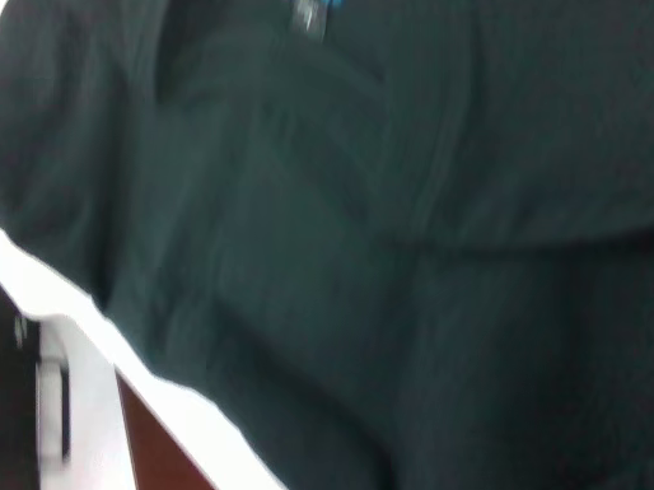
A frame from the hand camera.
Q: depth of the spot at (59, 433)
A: Around 94.0 cm.
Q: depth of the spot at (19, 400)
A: Around 95.9 cm.
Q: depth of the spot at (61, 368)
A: Around 95.4 cm.
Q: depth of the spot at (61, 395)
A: Around 94.8 cm.
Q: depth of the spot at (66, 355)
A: Around 95.3 cm.
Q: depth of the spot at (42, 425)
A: Around 96.5 cm.
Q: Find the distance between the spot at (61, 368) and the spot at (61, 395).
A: Around 3.2 cm.
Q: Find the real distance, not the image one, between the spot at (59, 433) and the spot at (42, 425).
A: They're about 3.8 cm apart.
